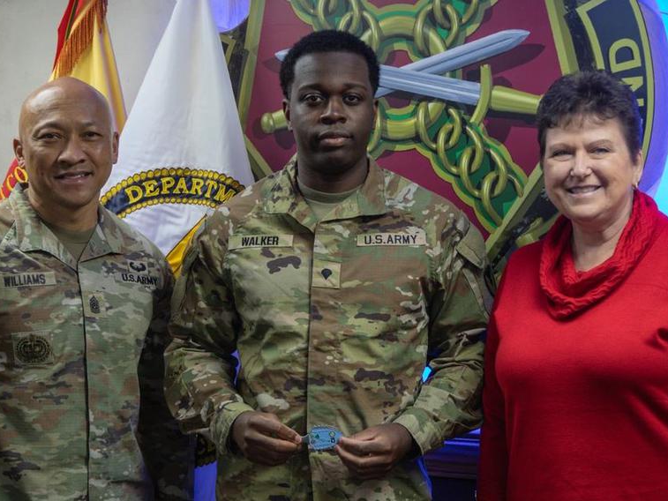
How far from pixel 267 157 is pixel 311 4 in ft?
1.56

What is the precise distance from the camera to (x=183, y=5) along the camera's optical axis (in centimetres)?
239

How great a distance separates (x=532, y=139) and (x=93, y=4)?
4.54 feet

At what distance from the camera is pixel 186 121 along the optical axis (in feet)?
7.85

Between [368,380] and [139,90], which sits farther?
[139,90]

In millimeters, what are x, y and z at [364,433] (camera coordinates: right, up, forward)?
(60, -366, 1620)

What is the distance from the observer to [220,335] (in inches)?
74.0

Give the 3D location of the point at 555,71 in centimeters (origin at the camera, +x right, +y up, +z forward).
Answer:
(62, 50, 228)

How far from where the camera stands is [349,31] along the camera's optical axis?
239 centimetres

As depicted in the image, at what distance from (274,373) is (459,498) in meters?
0.84

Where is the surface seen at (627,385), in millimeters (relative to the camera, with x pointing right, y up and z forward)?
(529, -242, 1460)

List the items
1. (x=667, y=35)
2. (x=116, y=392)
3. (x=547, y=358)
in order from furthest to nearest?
(x=667, y=35)
(x=116, y=392)
(x=547, y=358)

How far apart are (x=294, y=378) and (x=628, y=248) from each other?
0.73 meters

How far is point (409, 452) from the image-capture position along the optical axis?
1671mm

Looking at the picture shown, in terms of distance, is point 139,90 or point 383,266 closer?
point 383,266

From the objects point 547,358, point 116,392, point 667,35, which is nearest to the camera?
point 547,358

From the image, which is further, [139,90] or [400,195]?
[139,90]

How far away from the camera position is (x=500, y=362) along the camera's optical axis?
164cm

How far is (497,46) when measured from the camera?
7.55ft

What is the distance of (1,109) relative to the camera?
8.95 ft

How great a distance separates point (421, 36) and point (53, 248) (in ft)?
3.95

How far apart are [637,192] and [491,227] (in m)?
0.73

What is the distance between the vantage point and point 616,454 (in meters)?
1.48
